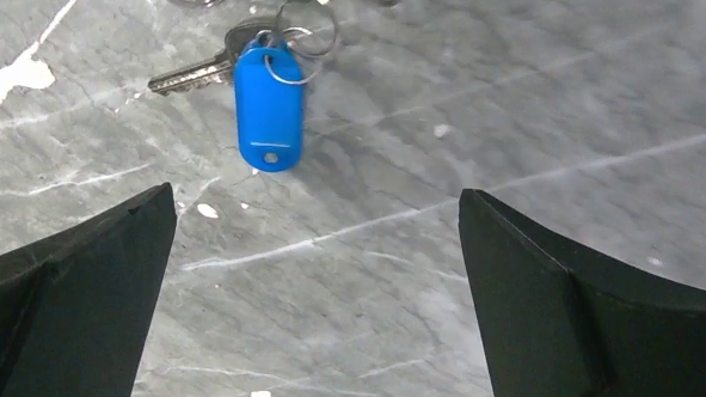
The tiny plastic-headed key at (x=210, y=72) would linger in the frame longest under a pan in which direction, left or right?
(A) left
(B) right
=> (A) left
If someone blew on the tiny plastic-headed key at (x=210, y=72) from the side facing away from the middle of the photo, which way would it drift in the image, left or right?
(A) left
(B) right
=> (B) right
